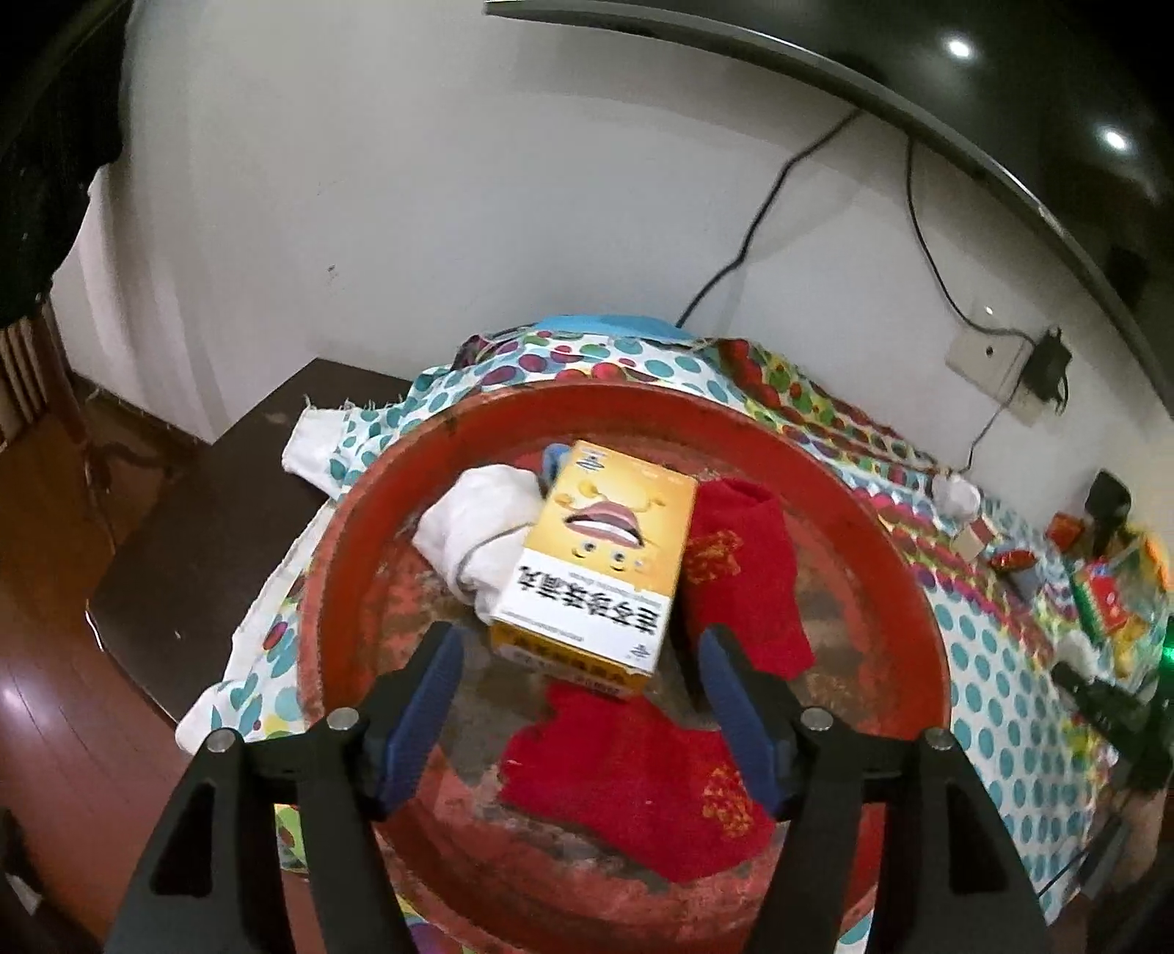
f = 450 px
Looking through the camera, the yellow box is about five inches away.
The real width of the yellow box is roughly two inches.
